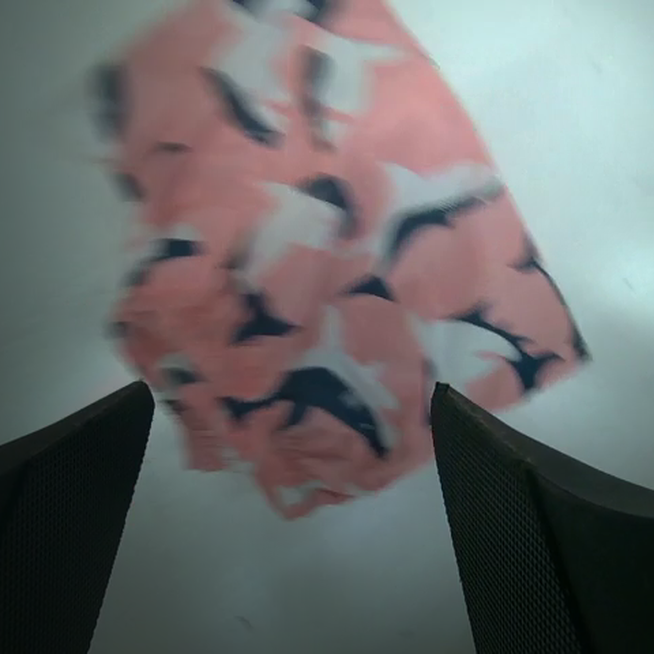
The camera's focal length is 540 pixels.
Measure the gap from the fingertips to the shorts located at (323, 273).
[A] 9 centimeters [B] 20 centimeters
[B]
